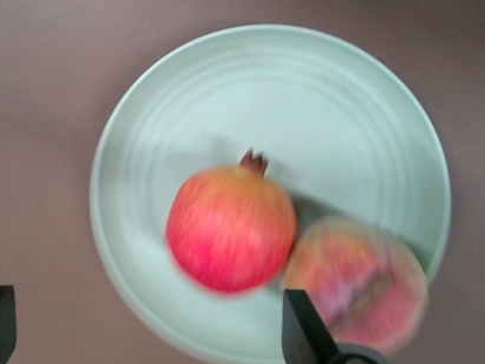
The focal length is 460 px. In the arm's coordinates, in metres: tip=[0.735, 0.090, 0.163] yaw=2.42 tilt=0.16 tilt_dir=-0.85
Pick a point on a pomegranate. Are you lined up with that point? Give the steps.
Pomegranate: pixel (231, 228)
Going straight down, the gripper lands at: (190, 220)
Gap right in the image ≈ 0.024 m
Gap up in the image ≈ -0.003 m
Image right, in the arm's axes = (cos(yaw), sin(yaw)) = (cos(2.42), sin(2.42)) = (-0.751, 0.661)
Image up, in the arm's axes = (-sin(yaw), cos(yaw)) = (-0.661, -0.751)
Move = gap right * image right + gap up * image up = 0.024 * (-0.751, 0.661) + (-0.003) * (-0.661, -0.751) = (-0.016, 0.018) m
Goal = tip + move = (0.735, 0.090) + (-0.016, 0.018) = (0.719, 0.108) m
Length of the move = sqrt((-0.016)^2 + 0.018^2) = 0.024 m
Lined up (within 0.02 m)? 0.024 >= 0.02, so no
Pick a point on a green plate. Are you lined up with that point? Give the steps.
Green plate: pixel (156, 120)
Going straight down, the gripper lands at: (190, 220)
Gap right in the image ≈ -0.029 m
Gap up in the image ≈ 0.054 m
Image right, in the arm's axes = (cos(yaw), sin(yaw)) = (cos(2.42), sin(2.42)) = (-0.751, 0.661)
Image up, in the arm's axes = (-sin(yaw), cos(yaw)) = (-0.661, -0.751)
Move = gap right * image right + gap up * image up = -0.029 * (-0.751, 0.661) + 0.054 * (-0.661, -0.751) = (-0.014, -0.060) m
Goal = tip + move = (0.735, 0.090) + (-0.014, -0.060) = (0.721, 0.030) m
Length of the move = sqrt((-0.014)^2 + (-0.060)^2) = 0.062 m
Lined up (within 0.02 m)? 0.062 >= 0.02, so no
